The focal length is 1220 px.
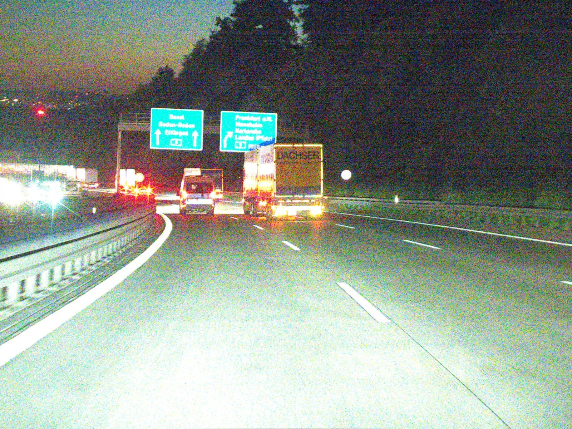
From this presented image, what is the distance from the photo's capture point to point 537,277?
858 inches

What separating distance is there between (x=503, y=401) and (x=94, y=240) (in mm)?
14169

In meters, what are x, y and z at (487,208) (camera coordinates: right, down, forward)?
(10.02, -0.27, 60.98)

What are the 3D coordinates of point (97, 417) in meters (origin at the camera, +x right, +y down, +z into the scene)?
(-1.30, 1.39, 8.44)

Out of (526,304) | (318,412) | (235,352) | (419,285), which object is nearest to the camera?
(318,412)

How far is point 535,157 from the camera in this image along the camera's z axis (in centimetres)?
6431

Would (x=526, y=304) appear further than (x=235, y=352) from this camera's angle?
Yes

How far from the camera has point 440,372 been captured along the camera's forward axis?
1063 centimetres

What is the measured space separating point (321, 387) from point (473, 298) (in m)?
8.32

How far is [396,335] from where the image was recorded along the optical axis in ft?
43.6

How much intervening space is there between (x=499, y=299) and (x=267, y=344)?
605 centimetres

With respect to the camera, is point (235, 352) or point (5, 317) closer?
point (235, 352)

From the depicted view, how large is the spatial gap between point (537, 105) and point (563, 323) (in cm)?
5351

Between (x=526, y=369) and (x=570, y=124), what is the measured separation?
160ft

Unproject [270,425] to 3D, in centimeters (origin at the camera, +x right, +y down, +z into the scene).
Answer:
(-10, 139, 813)

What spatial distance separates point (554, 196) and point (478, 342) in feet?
145

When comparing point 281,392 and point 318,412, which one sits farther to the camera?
point 281,392

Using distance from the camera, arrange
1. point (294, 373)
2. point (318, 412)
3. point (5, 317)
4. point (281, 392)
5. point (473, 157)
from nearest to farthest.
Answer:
point (318, 412) < point (281, 392) < point (294, 373) < point (5, 317) < point (473, 157)

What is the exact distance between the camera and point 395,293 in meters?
18.5

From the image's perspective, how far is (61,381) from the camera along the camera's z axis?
1002cm

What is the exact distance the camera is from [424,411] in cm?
861

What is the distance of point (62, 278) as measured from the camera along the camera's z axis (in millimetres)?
20458

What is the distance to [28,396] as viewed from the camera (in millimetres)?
9309
